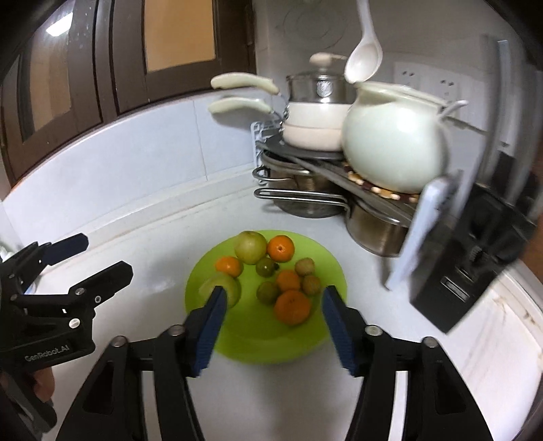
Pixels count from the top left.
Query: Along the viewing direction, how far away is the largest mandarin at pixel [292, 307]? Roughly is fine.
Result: ~23 centimetres
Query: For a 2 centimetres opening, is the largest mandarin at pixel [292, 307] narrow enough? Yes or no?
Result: no
